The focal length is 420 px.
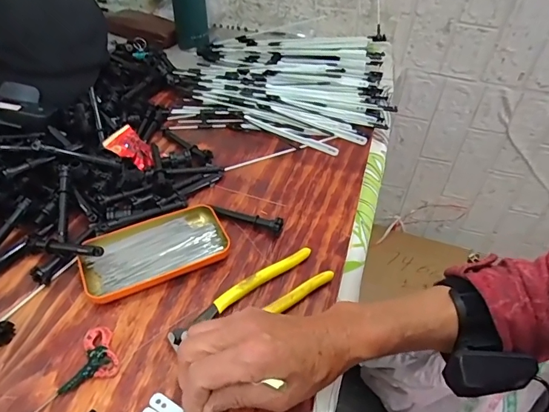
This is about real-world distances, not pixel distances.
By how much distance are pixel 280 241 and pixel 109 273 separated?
0.592ft

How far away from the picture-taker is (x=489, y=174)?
997 mm

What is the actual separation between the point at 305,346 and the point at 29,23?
1.810 ft

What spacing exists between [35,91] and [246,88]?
0.292 m

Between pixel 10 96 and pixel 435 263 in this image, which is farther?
pixel 435 263

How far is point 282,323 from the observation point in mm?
334

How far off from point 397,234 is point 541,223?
353mm

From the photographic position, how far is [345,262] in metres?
0.461

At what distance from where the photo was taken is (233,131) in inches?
24.26

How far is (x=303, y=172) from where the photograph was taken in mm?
556

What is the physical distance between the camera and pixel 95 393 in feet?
1.127

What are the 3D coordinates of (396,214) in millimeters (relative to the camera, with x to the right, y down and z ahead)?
(331, 24, 1140)

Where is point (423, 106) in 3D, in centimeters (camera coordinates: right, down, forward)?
(32.5, -21.7, 91.6)

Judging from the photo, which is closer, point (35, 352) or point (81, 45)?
point (35, 352)

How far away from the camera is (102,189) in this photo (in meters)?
0.498

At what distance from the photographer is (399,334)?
33.9 centimetres

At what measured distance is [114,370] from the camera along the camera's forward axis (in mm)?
356

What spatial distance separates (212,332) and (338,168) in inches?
12.52

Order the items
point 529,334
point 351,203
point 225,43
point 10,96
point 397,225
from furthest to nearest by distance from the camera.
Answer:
point 397,225 → point 225,43 → point 10,96 → point 351,203 → point 529,334

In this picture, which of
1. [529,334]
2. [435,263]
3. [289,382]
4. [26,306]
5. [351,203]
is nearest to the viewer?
[289,382]

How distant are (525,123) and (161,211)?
803mm

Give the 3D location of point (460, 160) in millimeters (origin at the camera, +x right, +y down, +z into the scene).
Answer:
(436, -106, 985)

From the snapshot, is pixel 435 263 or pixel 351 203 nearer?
pixel 351 203
